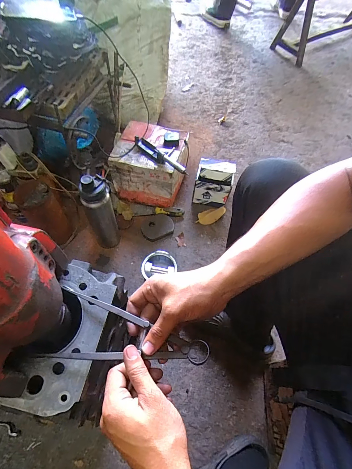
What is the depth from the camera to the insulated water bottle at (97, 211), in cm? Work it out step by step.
Edges: (90, 174), (107, 248)
True span across the view ~ 22.6 cm
Span in the image = sqrt((107 - 90)**2 + (248 - 174)**2) = 76 px
Focal length ~ 250 px
Distance from the camera = focal length * true span / span in the image = 250 * 22.6 / 76 = 74.3 cm
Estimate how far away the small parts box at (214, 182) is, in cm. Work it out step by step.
Edges: (219, 159), (209, 205)
True span across the view ~ 16.7 cm
Span in the image = sqrt((219 - 209)**2 + (205 - 159)**2) = 47 px
Distance from the camera = focal length * true span / span in the image = 250 * 16.7 / 47 = 88.8 cm
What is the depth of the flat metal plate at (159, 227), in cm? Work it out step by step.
Edges: (141, 234), (173, 221)
True span across the view ~ 11.9 cm
Span in the image = sqrt((173 - 141)**2 + (234 - 221)**2) = 35 px
Distance from the camera = focal length * true span / span in the image = 250 * 11.9 / 35 = 85.0 cm
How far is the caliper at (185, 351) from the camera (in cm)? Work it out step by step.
Edges: (67, 293), (207, 343)
True span across the view ~ 18.6 cm
Span in the image = sqrt((207 - 67)**2 + (343 - 293)**2) = 149 px
Distance from the camera = focal length * true span / span in the image = 250 * 18.6 / 149 = 31.2 cm
